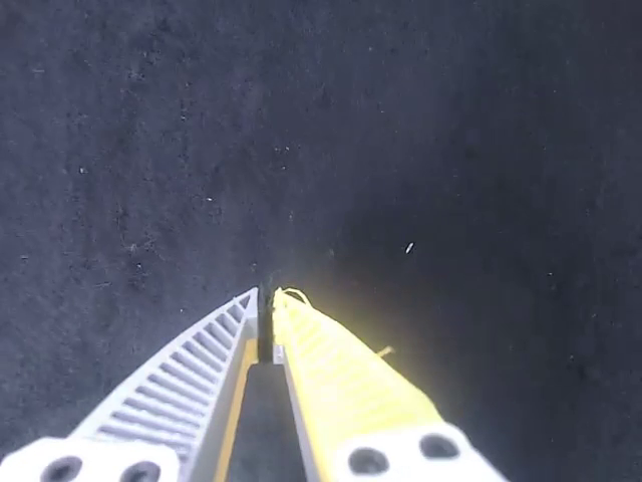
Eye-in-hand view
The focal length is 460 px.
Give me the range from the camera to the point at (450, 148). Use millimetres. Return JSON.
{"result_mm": 172}

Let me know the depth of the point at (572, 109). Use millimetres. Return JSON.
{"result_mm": 174}

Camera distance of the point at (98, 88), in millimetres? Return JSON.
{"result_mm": 161}

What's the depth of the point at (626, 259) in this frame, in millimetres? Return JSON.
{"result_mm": 183}

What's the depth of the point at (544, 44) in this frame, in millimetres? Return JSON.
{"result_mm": 170}

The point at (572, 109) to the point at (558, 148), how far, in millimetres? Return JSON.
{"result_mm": 15}

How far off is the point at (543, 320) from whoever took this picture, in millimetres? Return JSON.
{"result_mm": 183}

